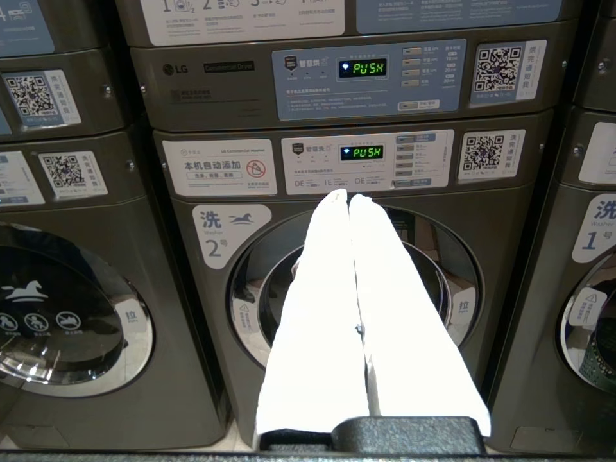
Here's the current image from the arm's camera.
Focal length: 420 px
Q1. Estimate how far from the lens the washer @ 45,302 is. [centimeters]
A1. Depth: 94.6 cm.

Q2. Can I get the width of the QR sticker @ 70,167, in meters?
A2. 0.095 m wide.

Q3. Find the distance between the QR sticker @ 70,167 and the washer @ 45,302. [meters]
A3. 0.380 m or so.

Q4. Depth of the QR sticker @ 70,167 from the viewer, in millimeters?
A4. Depth: 747 mm.

